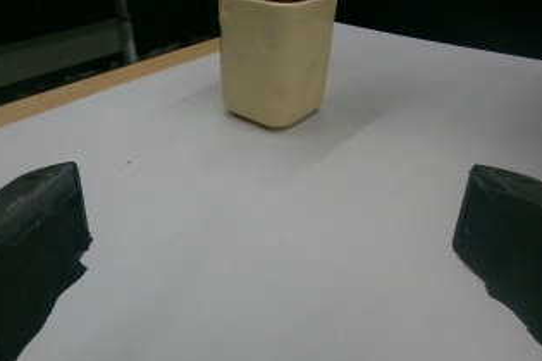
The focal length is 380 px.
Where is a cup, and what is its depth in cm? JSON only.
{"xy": [277, 57], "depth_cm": 30.5}
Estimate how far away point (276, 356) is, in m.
0.18
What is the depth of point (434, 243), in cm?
23.8
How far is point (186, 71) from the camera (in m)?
0.48
